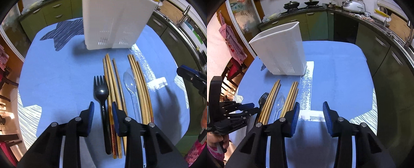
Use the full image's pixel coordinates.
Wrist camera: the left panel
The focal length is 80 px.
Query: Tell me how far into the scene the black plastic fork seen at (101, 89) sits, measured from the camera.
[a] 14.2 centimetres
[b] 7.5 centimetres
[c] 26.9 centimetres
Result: [a]
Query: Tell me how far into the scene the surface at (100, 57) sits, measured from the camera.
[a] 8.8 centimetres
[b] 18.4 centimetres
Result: [b]
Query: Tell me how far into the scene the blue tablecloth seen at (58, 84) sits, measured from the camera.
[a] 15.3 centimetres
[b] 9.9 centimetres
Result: [a]
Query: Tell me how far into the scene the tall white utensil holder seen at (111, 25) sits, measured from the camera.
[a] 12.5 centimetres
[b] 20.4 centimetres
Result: [a]
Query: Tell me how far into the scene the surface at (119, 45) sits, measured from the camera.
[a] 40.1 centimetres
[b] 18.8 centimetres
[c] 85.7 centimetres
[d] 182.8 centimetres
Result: [b]
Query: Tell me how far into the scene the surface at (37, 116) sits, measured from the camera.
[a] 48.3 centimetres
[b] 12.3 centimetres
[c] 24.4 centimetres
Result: [b]
